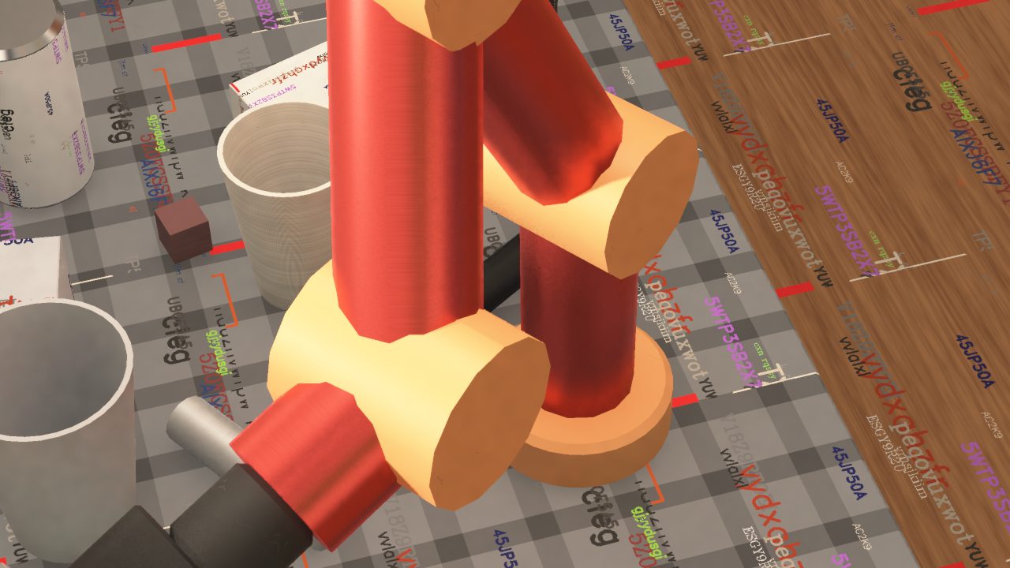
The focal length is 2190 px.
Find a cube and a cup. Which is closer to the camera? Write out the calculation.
Cube: at (183, 229), depth ≈ 124.2 cm
Cup: at (55, 394), depth ≈ 111.9 cm
Depths: 111.9 < 124.2
Closer to the camera: cup
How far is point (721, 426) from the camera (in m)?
1.169
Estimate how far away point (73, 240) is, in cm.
127.1
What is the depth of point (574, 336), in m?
1.083
